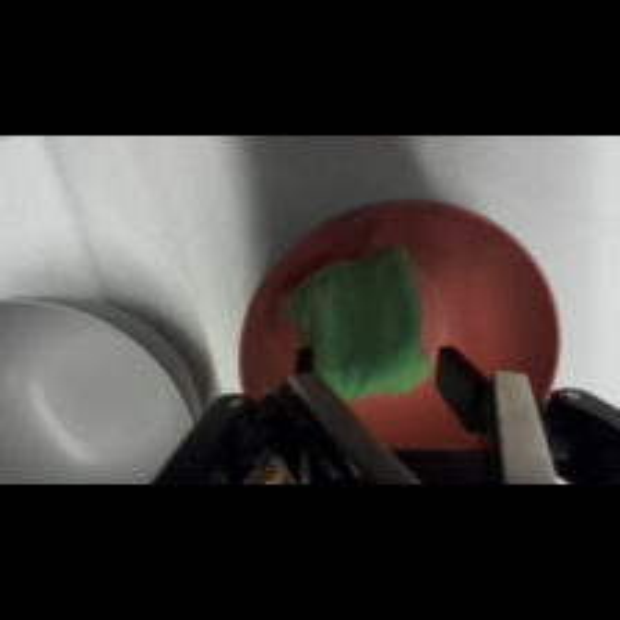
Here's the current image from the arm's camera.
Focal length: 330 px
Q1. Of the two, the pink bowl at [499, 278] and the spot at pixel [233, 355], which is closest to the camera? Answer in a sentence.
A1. Weighing the pink bowl at [499, 278] against the spot at pixel [233, 355] for camera distance, the nearer is the pink bowl at [499, 278].

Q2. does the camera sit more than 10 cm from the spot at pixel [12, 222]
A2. Yep.

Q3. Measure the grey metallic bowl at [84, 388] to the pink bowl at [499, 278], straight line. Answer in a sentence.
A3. A string stretched from the grey metallic bowl at [84, 388] to the pink bowl at [499, 278] would measure 29.1 cm.

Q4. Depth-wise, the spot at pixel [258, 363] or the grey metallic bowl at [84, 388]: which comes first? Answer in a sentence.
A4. Of the spot at pixel [258, 363] and the grey metallic bowl at [84, 388], the one in front from the camera's view is the spot at pixel [258, 363].

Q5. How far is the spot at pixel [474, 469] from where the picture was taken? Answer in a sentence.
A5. The image puts the spot at pixel [474, 469] at a depth of 8.2 cm.

